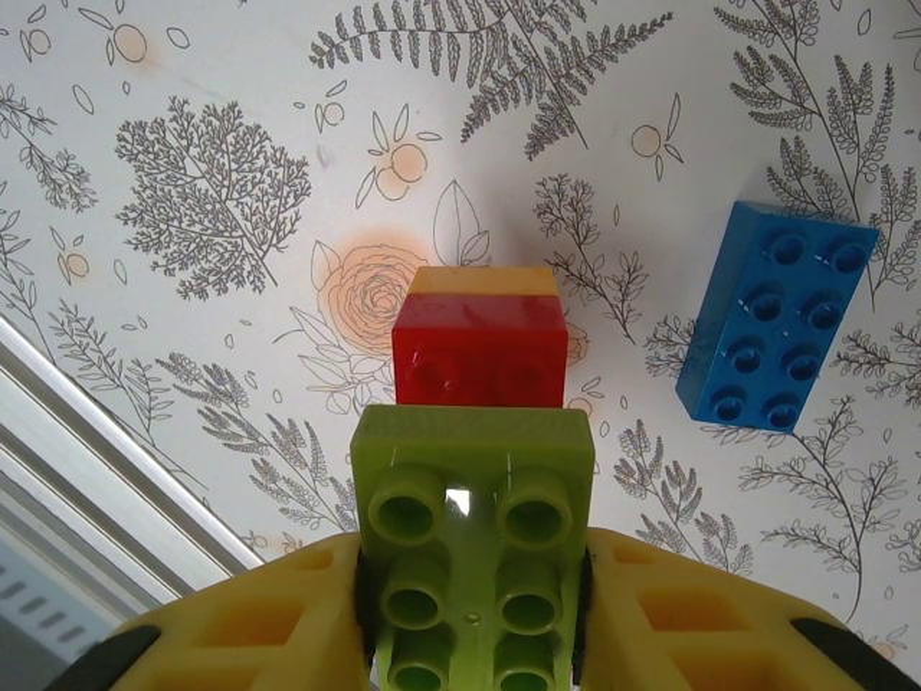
**First claim: the red brick located at column 478, row 350 is nearer the camera than the blue oblong brick located at column 777, row 336. Second claim: the blue oblong brick located at column 777, row 336 is nearer the camera than the red brick located at column 478, row 350. Which is false, the second claim or the first claim?**
the second claim

**Which of the blue oblong brick located at column 777, row 336 or the lime green lego brick located at column 475, row 518 could the wrist camera touch with a shorter straight move?**
the lime green lego brick

**If this image loads line by line from the top down, which of the lime green lego brick located at column 475, row 518 or the red brick located at column 478, row 350 appears on screen first?**
the red brick

**Numbering the items starting from the image's left edge, which gets number 1, the blue oblong brick located at column 777, row 336 or the lime green lego brick located at column 475, row 518?**
the lime green lego brick

**Pushing the blue oblong brick located at column 777, row 336 in a straight line until it touches the red brick located at column 478, row 350: which way does the blue oblong brick located at column 777, row 336 travel in the camera's view, left or right?**
left

